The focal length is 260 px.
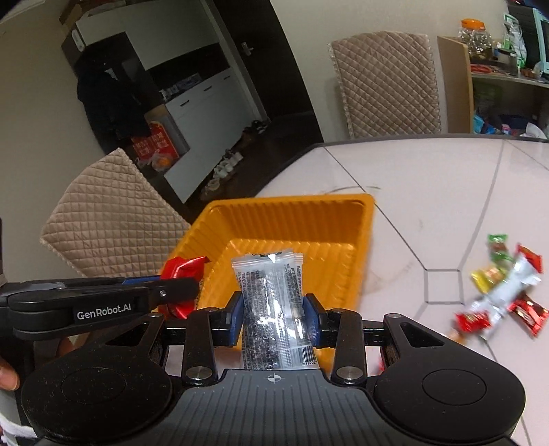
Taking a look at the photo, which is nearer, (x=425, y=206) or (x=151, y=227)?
(x=425, y=206)

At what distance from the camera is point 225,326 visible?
91 mm

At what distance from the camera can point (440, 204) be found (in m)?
0.326

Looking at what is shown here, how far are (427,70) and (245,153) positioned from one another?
2.117 m

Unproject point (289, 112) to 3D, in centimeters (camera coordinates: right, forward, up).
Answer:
(17.9, 290.5, 153.8)

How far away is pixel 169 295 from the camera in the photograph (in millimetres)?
175

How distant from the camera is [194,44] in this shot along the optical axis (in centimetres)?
200.5

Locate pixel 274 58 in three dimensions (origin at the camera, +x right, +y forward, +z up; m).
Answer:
(-0.003, 2.408, 2.041)

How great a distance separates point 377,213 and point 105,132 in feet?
6.910

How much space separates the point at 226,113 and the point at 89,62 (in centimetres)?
158.7

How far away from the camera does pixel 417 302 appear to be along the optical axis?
0.250 metres

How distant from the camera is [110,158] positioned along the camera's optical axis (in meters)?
0.726

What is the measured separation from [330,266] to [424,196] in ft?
0.629

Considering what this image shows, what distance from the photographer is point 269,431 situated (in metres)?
0.039

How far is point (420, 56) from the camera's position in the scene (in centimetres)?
70.1

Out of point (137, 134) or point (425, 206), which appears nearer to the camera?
point (425, 206)

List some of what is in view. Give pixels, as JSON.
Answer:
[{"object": "clear packet", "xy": [272, 302]}]
